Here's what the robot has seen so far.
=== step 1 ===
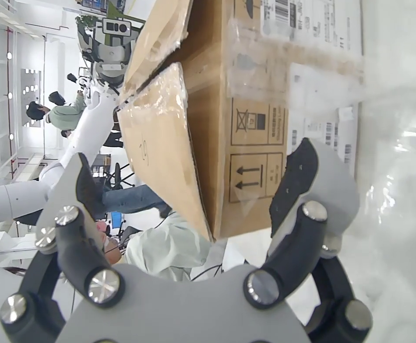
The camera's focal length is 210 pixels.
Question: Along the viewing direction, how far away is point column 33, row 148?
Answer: 5787 mm

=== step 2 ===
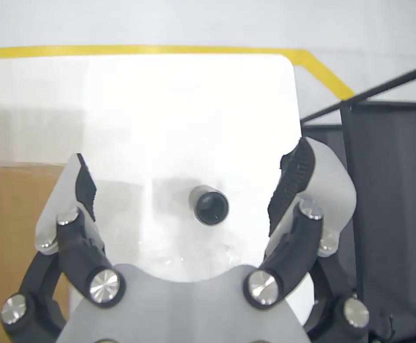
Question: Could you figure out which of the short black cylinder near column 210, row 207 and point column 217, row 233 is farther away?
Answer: point column 217, row 233

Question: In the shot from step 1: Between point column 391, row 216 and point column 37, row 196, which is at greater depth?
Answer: point column 37, row 196

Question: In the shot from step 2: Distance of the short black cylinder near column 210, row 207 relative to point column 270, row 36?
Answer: 1134 mm

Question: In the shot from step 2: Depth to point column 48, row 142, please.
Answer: 323 mm

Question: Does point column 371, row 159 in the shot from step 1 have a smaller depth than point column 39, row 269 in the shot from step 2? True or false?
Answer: false

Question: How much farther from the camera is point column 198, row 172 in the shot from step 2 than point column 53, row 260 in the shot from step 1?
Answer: 298 mm

